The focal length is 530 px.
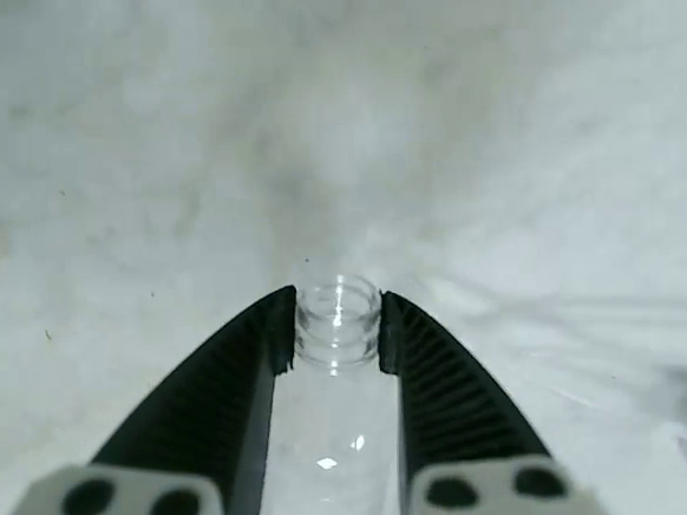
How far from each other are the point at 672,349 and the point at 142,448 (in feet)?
0.514

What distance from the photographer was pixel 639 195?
0.471ft

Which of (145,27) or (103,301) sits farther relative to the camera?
(103,301)

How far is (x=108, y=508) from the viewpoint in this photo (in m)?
0.073

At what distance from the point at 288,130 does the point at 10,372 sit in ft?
0.431

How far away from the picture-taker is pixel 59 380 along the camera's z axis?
0.187 m

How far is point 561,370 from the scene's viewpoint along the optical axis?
17.2cm

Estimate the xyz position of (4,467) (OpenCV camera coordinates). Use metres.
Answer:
(-0.131, 0.081, 0.210)

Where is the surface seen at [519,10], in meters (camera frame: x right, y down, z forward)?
(0.042, -0.059, 0.126)

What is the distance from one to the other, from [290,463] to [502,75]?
6.11 inches

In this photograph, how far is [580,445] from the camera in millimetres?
186

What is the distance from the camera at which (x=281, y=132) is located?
14.4 cm

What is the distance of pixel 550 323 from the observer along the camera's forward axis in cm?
16.4

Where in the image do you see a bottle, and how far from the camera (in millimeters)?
(332,432), 197 millimeters

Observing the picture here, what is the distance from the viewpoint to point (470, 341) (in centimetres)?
16.9

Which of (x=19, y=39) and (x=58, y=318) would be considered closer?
(x=19, y=39)

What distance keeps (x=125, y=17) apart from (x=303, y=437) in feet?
0.483
